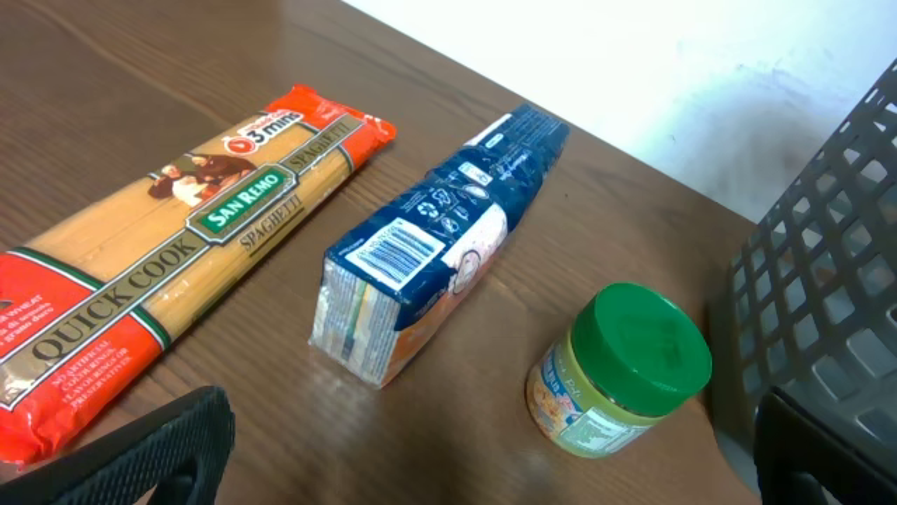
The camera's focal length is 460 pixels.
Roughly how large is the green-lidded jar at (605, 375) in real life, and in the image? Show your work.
Physical size ≈ 10.0 cm
Edge pixels: (540, 426), (684, 314)
Size in pixels = √((684 - 540)² + (426 - 314)²) = 182 px
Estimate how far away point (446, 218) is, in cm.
25.4
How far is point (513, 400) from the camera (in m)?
0.274
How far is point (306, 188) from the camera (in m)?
0.304
